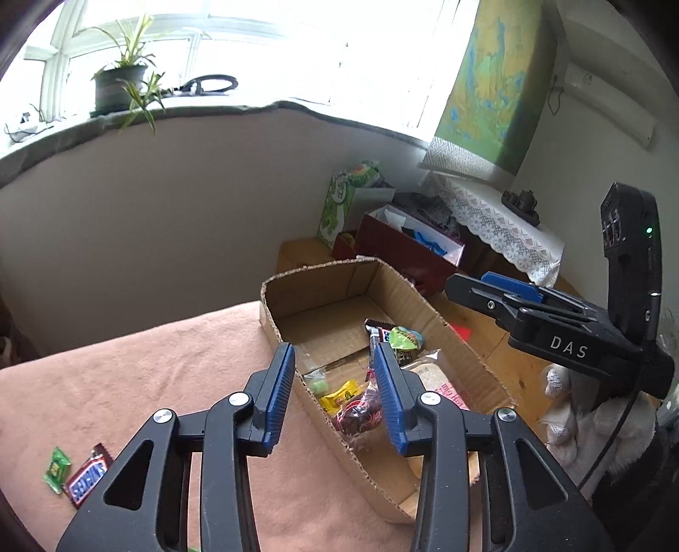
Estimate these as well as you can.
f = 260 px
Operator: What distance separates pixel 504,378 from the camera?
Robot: Around 0.635 m
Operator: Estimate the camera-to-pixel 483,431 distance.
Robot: Around 0.063 m
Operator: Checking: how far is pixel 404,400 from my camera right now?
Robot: Around 0.078 m
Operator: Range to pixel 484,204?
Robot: Around 0.900 m
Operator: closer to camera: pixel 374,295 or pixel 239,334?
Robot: Pixel 239,334
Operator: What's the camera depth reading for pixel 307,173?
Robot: Around 0.733 m
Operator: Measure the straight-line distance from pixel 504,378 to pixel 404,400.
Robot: Around 0.788 m
